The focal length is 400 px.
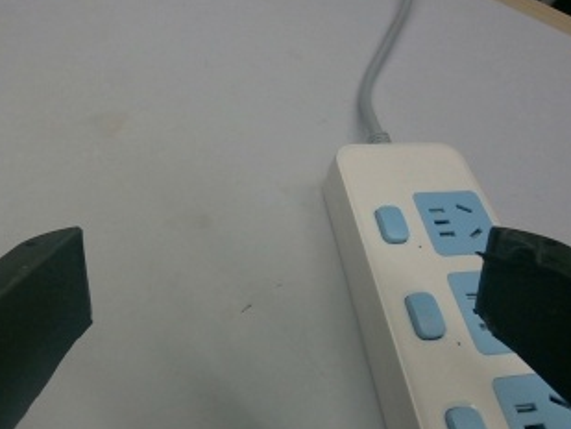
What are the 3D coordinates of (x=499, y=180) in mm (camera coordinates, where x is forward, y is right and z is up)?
(259, 131, 21)

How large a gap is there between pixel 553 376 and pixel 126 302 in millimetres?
152

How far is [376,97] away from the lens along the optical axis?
0.936 ft

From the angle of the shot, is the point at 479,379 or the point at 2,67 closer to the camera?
the point at 479,379

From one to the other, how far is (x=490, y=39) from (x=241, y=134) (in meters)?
0.250

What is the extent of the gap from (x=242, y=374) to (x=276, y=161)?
0.120 m

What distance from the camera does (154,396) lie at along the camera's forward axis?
0.504 ft

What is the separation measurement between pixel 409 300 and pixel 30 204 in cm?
18.2

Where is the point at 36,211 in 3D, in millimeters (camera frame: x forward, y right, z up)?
(187, -123, 1)

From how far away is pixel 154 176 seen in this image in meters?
0.213

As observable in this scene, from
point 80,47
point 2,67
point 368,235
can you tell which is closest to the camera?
point 368,235

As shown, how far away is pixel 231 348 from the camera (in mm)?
171

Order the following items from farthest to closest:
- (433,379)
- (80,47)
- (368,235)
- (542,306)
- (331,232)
(80,47) → (331,232) → (368,235) → (433,379) → (542,306)

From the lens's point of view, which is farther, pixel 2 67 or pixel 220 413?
pixel 2 67

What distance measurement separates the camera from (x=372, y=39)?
1.068ft

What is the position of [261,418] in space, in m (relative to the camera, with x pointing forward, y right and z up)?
(0.158, -0.010, -0.081)

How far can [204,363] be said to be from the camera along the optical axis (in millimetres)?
165

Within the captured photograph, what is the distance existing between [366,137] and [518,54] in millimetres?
185

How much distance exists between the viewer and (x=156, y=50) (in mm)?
273

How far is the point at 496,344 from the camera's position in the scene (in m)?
0.161

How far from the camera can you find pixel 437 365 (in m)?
0.153

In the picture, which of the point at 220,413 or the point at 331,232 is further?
the point at 331,232

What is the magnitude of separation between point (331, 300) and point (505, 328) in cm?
10.8
